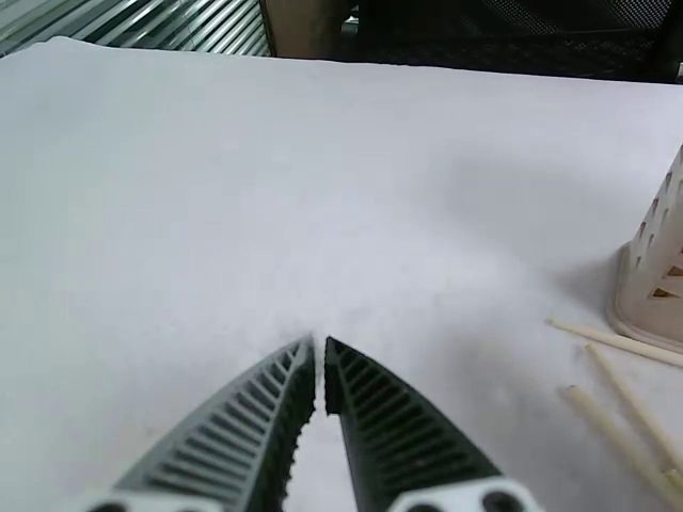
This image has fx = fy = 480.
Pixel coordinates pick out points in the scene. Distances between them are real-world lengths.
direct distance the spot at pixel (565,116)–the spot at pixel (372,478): 34.5 centimeters
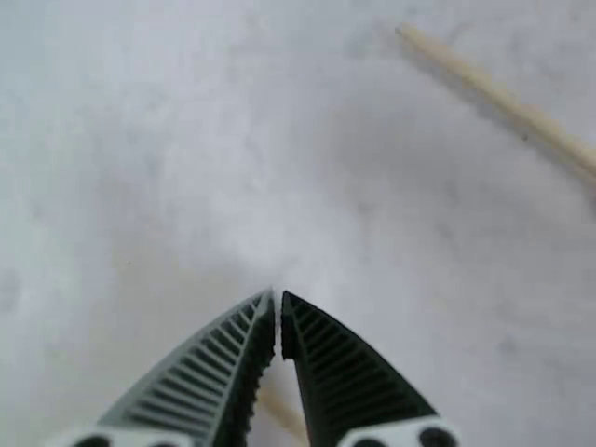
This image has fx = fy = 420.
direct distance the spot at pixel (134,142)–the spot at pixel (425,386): 14.1 centimeters
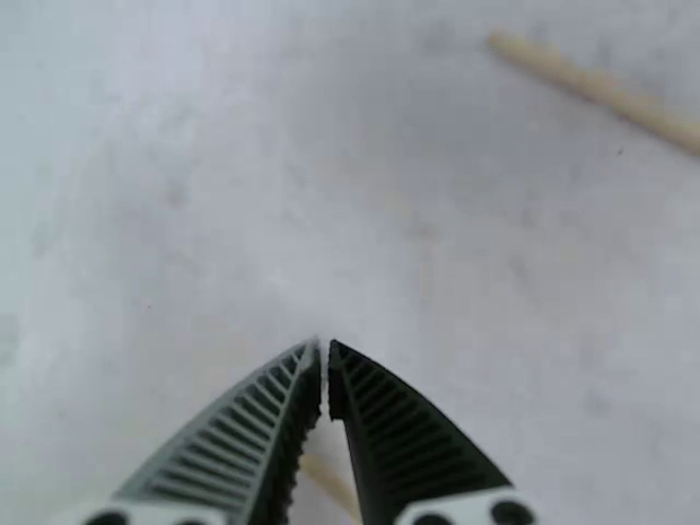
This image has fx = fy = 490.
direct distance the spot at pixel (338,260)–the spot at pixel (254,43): 8.2 centimeters
